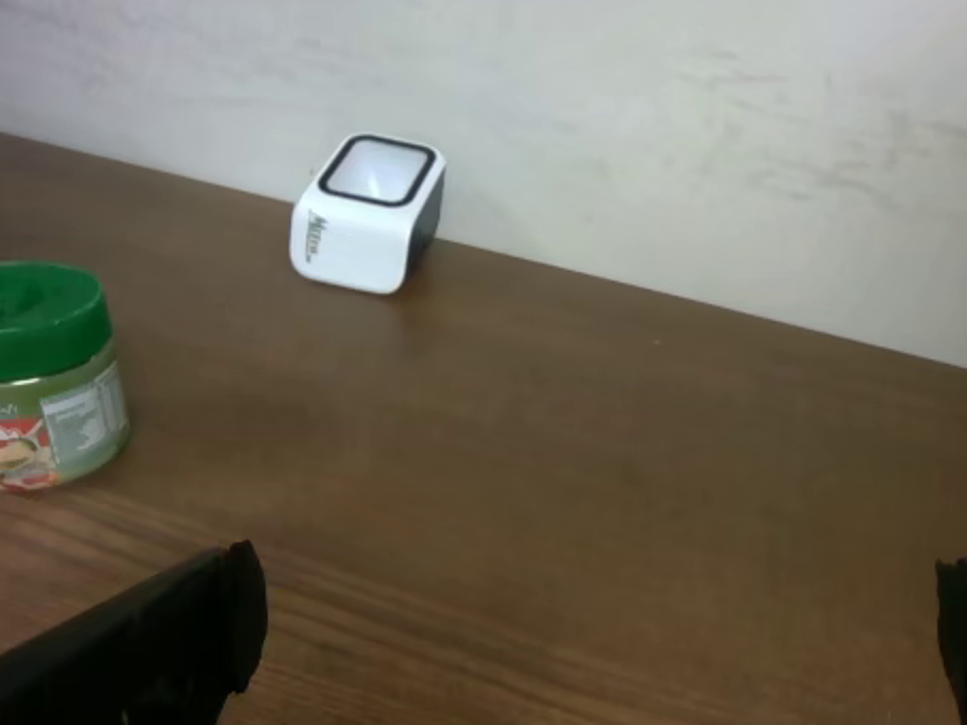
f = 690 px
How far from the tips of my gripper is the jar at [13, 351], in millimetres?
292 mm
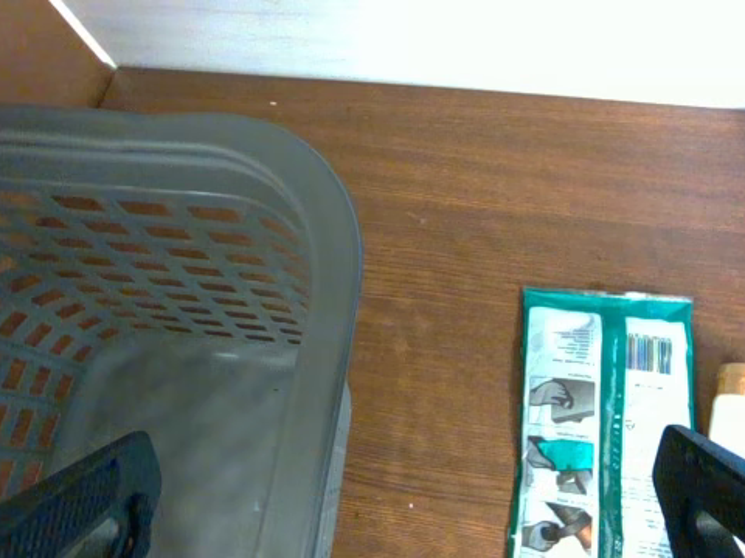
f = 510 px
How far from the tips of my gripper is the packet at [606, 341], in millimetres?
369 mm
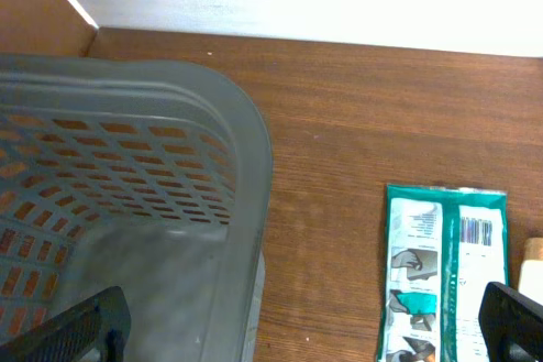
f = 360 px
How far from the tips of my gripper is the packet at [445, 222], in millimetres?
369 mm
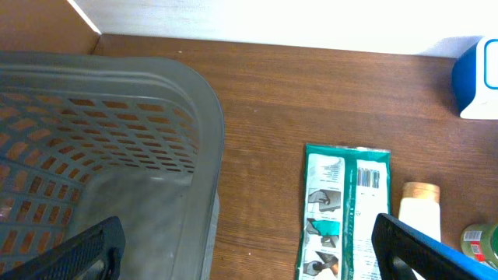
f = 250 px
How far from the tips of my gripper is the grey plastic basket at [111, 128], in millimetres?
254 mm
